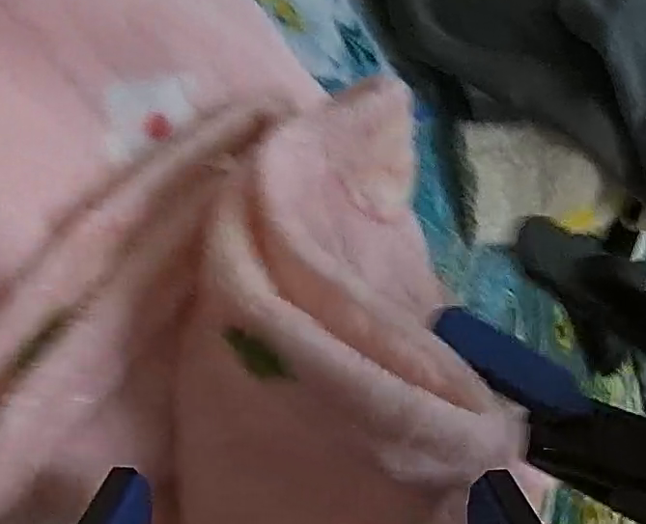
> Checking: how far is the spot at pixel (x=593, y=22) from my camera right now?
approximately 0.323 m
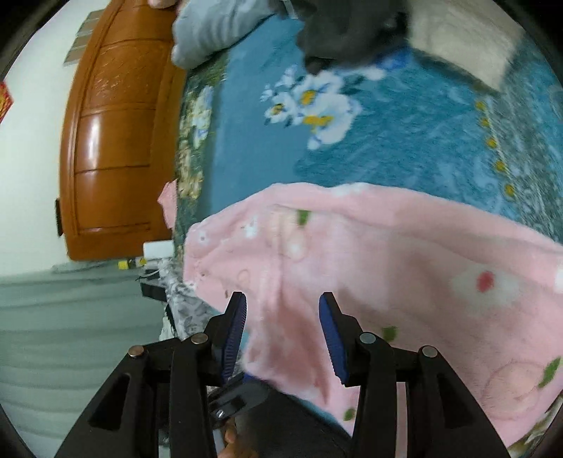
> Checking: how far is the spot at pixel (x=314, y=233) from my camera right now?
approximately 0.167 m
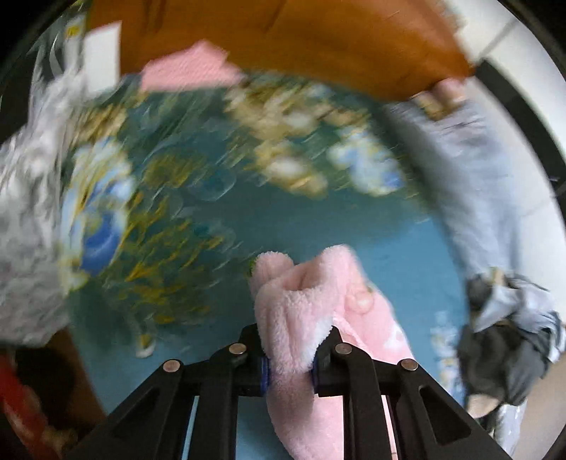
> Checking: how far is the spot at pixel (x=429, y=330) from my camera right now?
approximately 0.319 m
